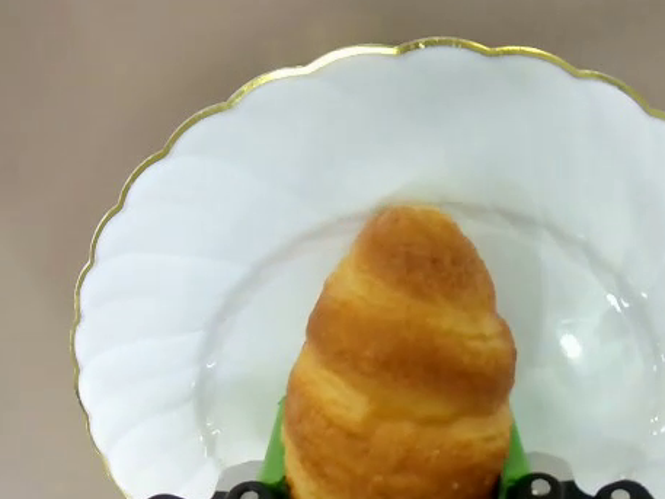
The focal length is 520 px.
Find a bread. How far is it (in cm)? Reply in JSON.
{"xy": [399, 405], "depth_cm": 9.9}
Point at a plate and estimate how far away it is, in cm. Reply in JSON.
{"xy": [632, 214], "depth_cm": 11.1}
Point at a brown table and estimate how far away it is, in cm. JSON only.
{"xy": [6, 98], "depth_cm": 12.3}
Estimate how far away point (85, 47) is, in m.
0.117
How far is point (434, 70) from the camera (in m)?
0.101
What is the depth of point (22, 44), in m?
0.116
